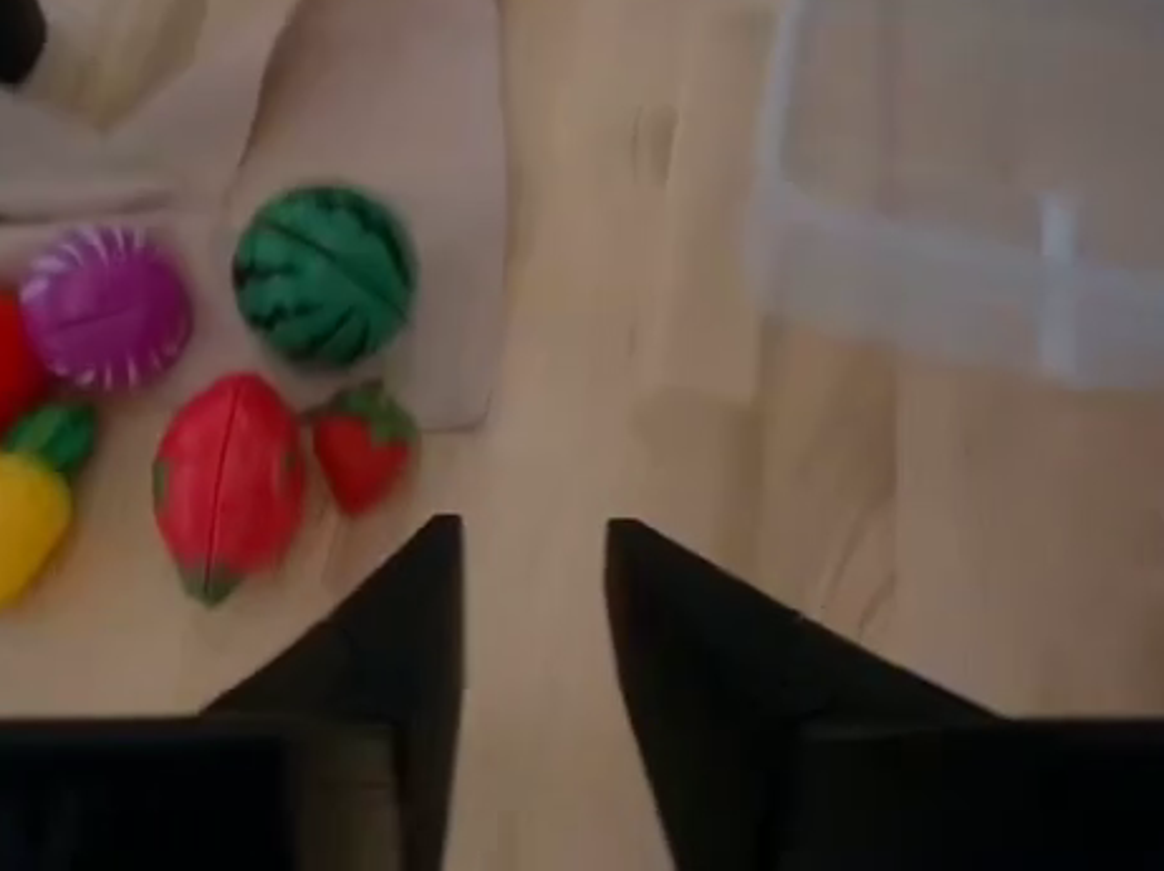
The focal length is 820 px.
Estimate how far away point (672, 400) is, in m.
0.30
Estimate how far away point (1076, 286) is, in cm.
21.8
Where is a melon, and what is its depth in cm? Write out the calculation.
Position in the image: (324, 271)
Edge pixels: (323, 185), (323, 367)
Span in the image = 367 - 185 = 182 px
Physical span: about 5.8 cm
Distance from the camera = focal length * physical span / span in the image = 820 * 5.8 / 182 = 26.1 cm
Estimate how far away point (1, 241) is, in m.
0.28
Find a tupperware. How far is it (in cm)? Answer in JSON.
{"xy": [1016, 190], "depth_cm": 32.5}
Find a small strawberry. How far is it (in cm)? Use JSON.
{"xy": [362, 448], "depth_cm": 26.2}
